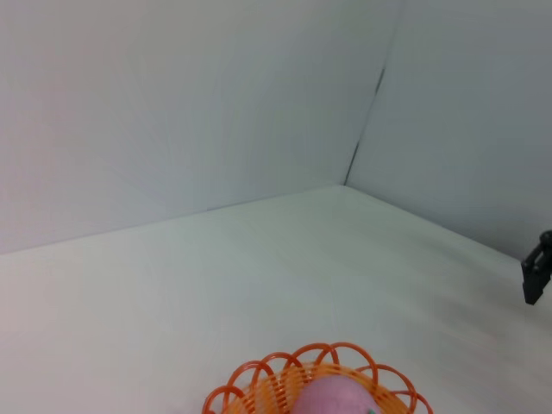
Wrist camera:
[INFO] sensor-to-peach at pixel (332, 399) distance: 29 centimeters
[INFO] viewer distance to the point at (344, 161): 91 centimeters
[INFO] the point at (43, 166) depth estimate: 45 centimeters
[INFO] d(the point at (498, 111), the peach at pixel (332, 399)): 64 centimeters
